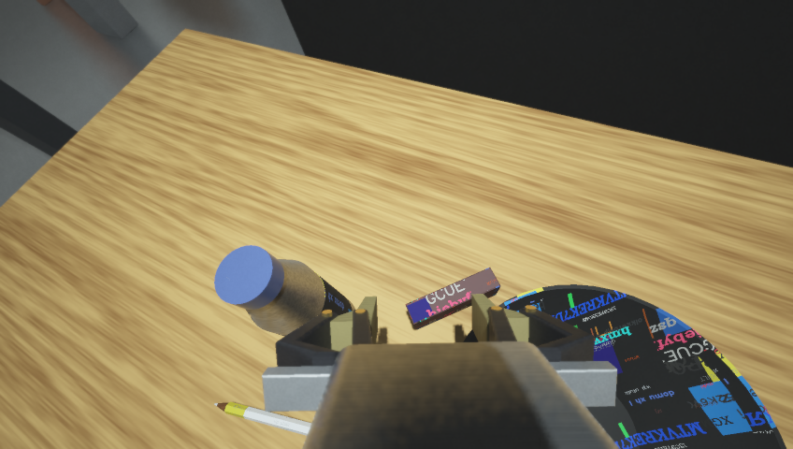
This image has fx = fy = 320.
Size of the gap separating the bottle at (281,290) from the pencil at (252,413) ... 2.1in
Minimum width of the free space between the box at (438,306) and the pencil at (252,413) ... 3.6in
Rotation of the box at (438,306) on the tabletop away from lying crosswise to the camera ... 22 deg
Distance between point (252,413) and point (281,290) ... 5.9in
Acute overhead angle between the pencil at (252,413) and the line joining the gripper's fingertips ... 12 deg
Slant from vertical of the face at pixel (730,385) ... 44 deg
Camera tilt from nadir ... 27 deg
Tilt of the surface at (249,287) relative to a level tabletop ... 0 deg
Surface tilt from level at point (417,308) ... 0 deg
